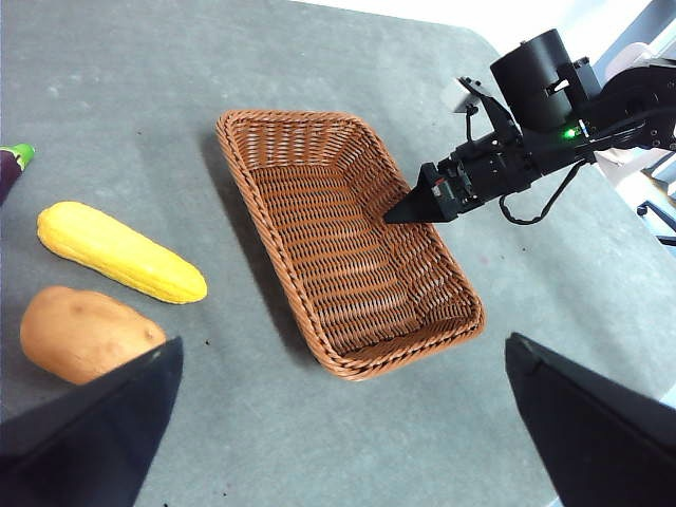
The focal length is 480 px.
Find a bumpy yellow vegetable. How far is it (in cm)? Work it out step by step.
Pixel: (74, 229)
Edges: (111, 278), (133, 230)
Size in pixels = sqrt((133 - 111)^2 + (278 - 230)^2) = 53 px
Actual size ≈ 4.1 cm
Depth = focal length * actual size / size in pixels = 480 * 4.1 / 53 = 37.1 cm
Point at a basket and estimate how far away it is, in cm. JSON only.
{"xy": [381, 298], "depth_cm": 49.6}
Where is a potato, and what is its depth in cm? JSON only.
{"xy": [78, 333], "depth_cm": 30.7}
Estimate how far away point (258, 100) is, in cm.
60.5
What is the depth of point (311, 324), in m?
0.377
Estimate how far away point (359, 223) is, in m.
0.549
